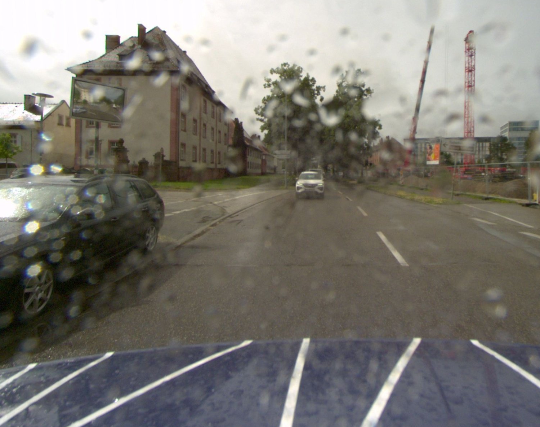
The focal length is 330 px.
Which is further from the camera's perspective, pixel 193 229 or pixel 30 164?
pixel 30 164

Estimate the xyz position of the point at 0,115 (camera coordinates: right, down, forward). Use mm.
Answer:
(-29513, -11010, 38788)

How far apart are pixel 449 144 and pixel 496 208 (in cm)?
365

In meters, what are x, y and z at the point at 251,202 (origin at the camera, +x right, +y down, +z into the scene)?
(-0.85, -0.57, 16.45)

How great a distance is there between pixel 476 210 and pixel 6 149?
123 feet

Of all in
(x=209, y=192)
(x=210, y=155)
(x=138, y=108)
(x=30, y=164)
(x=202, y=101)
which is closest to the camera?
(x=209, y=192)

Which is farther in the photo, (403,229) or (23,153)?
(23,153)

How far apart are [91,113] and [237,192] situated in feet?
72.4

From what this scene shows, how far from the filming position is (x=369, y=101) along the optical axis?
149 ft

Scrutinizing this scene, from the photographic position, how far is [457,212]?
12.8 meters

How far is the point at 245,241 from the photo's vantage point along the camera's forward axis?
8.20 m

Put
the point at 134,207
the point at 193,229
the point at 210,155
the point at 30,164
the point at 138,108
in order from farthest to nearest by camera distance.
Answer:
the point at 210,155
the point at 30,164
the point at 138,108
the point at 193,229
the point at 134,207

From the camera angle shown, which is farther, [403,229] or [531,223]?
[531,223]

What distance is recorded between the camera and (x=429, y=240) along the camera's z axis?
24.7 feet

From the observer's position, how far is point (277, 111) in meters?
34.6

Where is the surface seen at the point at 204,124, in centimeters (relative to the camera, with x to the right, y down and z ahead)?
(-856, -1172, 4335)

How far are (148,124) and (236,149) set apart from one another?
36610mm

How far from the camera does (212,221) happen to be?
11.3 m

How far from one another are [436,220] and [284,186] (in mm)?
21901

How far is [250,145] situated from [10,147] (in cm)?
4755

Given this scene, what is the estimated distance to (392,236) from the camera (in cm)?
810

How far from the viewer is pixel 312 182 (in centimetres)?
1823

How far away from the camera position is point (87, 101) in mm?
35849
